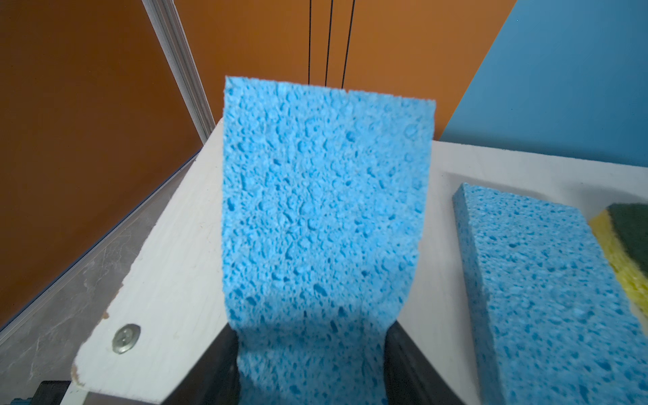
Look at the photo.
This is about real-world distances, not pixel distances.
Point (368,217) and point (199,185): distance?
approximately 0.139m
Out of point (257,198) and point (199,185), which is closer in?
point (257,198)
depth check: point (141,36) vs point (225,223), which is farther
point (141,36)
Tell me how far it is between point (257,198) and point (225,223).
approximately 0.013m
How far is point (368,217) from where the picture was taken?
approximately 0.079m
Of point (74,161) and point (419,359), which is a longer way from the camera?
point (74,161)
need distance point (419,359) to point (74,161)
approximately 0.647m
